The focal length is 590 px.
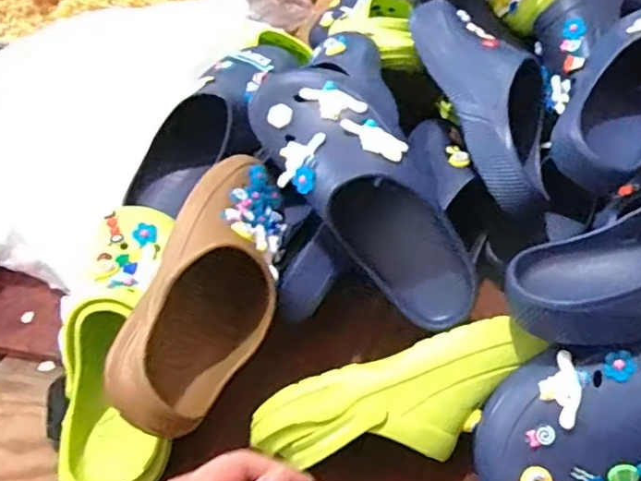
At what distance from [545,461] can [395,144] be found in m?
0.31

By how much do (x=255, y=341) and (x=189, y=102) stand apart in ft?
1.03

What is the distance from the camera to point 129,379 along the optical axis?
0.48 meters

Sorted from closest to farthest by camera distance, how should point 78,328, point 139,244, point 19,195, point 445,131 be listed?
point 78,328 < point 139,244 < point 445,131 < point 19,195

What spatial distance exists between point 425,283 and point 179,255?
0.825 feet

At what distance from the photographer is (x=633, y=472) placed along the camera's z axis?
42.6 cm

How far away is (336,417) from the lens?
498mm

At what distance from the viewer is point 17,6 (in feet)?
3.79

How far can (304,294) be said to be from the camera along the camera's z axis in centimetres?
57.6

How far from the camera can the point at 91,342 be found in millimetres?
562

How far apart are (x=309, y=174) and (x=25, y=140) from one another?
16.76 inches

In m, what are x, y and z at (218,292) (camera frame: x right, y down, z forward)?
(-0.096, 0.052, 0.604)

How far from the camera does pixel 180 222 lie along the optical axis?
58.8 centimetres

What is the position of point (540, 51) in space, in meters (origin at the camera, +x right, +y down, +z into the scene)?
(0.273, -0.234, 0.702)

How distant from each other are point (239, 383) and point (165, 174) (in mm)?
259

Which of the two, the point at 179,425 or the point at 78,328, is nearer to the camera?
the point at 179,425

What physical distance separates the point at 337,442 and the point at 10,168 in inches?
22.07

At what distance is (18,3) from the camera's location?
3.778ft

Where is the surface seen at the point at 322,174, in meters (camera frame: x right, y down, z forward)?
(0.005, -0.061, 0.560)

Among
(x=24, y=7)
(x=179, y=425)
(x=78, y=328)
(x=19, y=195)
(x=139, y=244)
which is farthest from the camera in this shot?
(x=24, y=7)

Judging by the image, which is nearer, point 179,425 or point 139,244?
point 179,425

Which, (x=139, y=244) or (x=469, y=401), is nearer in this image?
(x=469, y=401)

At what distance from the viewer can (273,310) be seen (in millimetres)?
553
